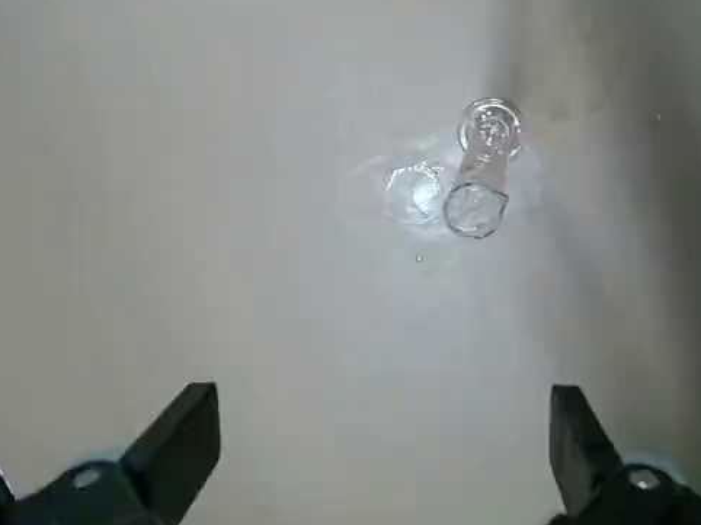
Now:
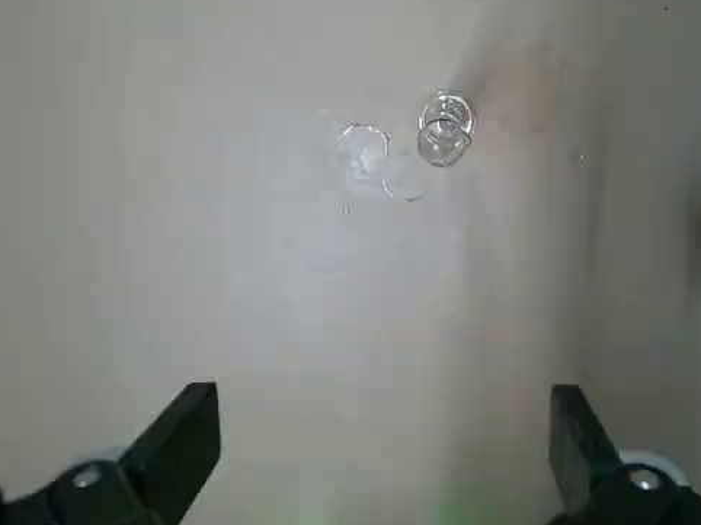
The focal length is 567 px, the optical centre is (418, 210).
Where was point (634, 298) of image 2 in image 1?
out of view
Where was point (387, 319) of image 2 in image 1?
[500, 355]
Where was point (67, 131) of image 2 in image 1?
[135, 266]
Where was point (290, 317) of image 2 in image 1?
[401, 380]
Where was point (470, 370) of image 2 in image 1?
[608, 383]
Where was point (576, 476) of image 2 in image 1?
on the gripper
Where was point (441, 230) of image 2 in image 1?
[526, 248]
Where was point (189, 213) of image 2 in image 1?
[270, 307]
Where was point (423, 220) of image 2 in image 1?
[504, 244]
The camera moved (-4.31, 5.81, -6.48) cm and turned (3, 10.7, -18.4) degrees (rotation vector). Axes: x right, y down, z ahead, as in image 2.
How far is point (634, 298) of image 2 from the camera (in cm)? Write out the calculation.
In image 1: out of view, so can't triangulate
Depth by eye ≈ 61.5 cm
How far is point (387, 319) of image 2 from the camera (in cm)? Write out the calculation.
In image 1: (500, 355)
Lens distortion: small
Without the rotation = (500, 355) rotated by (-3, -10.7, 18.4) degrees = (340, 388)
Shift in y = 388 - 319 = 69 px
Pixels from centre = 388 - 210 = 178 px
Depth = (focal length × move down - pixels from centre × move ahead) / shift = (567 × 5.81 - 178 × (-6.48)) / 69 = (3294.27 - (-1153.44)) / 69 = 4447.71 / 69 = 64.5 cm
